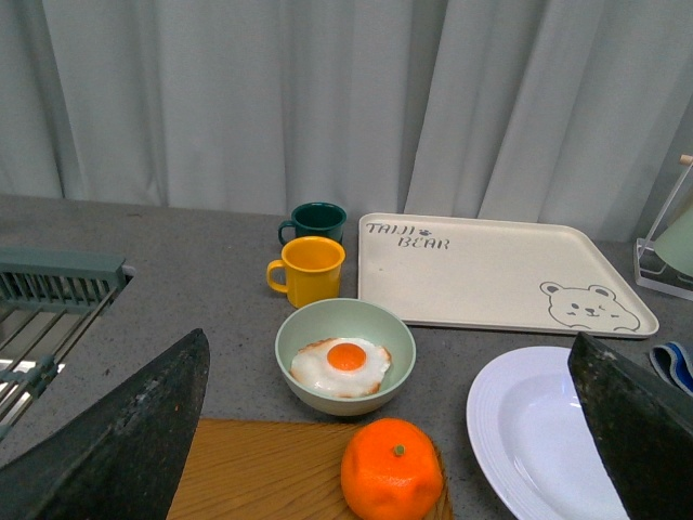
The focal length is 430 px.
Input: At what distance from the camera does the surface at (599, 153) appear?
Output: Approximately 64.8cm.
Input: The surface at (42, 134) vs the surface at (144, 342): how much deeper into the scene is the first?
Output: 22.3cm.
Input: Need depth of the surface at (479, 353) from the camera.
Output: It's 49.2cm away.
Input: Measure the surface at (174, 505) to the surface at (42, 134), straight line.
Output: That's roughly 65.9cm.
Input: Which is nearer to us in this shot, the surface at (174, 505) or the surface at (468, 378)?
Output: The surface at (174, 505) is the nearer one.
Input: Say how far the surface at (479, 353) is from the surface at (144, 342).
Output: That's roughly 37.5cm.
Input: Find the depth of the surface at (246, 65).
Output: It's about 61.0cm away.
